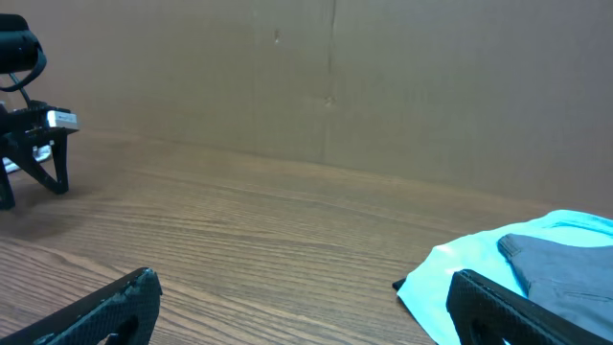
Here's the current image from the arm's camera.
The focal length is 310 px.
- point x=204, y=63 to point x=36, y=279 depth separation: 0.288m
- farther from lens, the brown wall at x=334, y=78 or point x=213, y=246: the brown wall at x=334, y=78
- nearest to cam (point x=251, y=25|point x=184, y=105): point x=251, y=25
- depth reading for point x=54, y=226: 0.408m
- sensor-to-point x=36, y=282 distance: 0.324m
